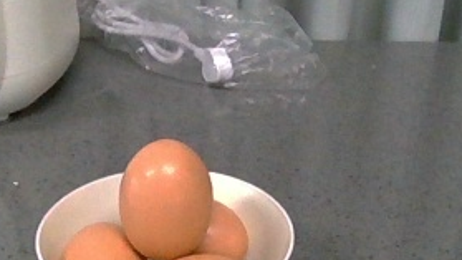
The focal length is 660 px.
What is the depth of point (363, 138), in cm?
49.9
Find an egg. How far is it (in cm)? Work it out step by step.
Position in the image: (168, 191)
Edge pixels: (120, 201), (212, 201)
Apparent span = 212 - 120 = 92 px
Physical span ≈ 4.1 cm
Depth = focal length · physical span / apparent span = 660 · 4.1 / 92 = 29.4 cm
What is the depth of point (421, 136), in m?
0.501
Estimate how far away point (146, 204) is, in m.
0.284
